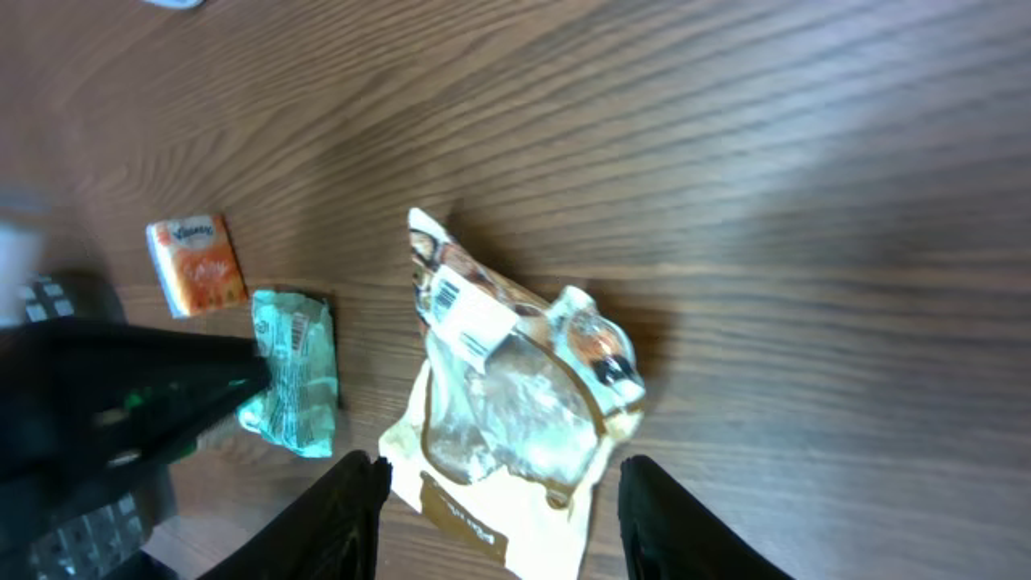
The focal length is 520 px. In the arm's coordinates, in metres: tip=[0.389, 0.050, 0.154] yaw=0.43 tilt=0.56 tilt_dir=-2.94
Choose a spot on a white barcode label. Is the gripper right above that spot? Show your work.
White barcode label: pixel (471, 319)
Spot straight below the gripper: (710, 272)
Error right in the picture ≈ -0.108 m
Error up in the picture ≈ -0.035 m
Picture right, in the arm's axes = (cos(yaw), sin(yaw)) = (cos(0.43), sin(0.43)) = (0.909, 0.417)
Picture up, in the arm's axes = (-sin(yaw), cos(yaw)) = (-0.417, 0.909)
Move = error right · picture right + error up · picture up = -0.108 · (0.909, 0.417) + (-0.035) · (-0.417, 0.909) = (-0.084, -0.077) m
New position = tip + move = (0.389, 0.050) + (-0.084, -0.077) = (0.305, -0.027) m
Length of the move = √((-0.084)² + (-0.077)²) = 0.114 m
Lined up (within 0.02 m)? 0.114 ≥ 0.02, so no
